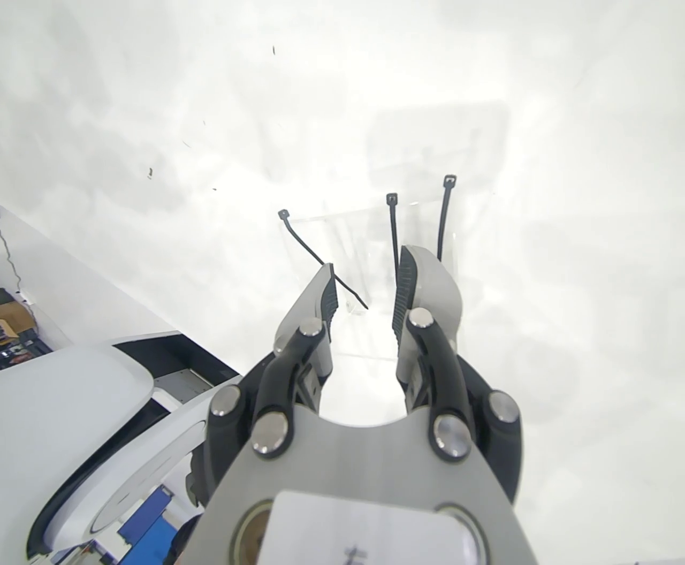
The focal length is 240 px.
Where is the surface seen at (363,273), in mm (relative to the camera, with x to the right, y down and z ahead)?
(0, 6, 176)

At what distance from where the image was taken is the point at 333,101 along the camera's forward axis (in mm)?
138

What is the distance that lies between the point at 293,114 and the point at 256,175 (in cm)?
5.4

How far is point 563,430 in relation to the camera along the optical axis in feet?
0.541

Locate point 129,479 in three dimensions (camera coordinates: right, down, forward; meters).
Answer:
(-0.305, 0.281, 0.310)

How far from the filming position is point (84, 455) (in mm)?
276

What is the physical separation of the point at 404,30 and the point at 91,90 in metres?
0.271

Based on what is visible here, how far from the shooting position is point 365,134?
138 mm

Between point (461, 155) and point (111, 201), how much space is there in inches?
13.80

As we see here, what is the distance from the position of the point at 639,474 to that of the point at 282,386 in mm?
247

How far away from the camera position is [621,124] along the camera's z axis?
10.0 centimetres

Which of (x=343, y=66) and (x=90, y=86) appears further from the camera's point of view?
(x=90, y=86)

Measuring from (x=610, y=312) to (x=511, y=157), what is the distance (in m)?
0.099

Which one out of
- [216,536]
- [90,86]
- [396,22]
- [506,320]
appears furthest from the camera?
[90,86]

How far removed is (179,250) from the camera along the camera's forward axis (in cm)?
24.9

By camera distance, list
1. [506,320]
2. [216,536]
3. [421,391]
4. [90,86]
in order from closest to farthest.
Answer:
[216,536], [421,391], [506,320], [90,86]

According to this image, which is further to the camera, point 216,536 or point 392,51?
point 392,51

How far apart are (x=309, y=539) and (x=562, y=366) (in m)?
0.170

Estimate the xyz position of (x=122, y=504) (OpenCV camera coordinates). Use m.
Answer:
(-0.322, 0.321, 0.315)

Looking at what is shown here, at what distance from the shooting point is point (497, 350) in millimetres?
160

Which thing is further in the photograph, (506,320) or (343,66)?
(506,320)

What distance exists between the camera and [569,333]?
14.0 centimetres

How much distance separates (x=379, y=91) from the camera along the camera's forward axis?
0.128m
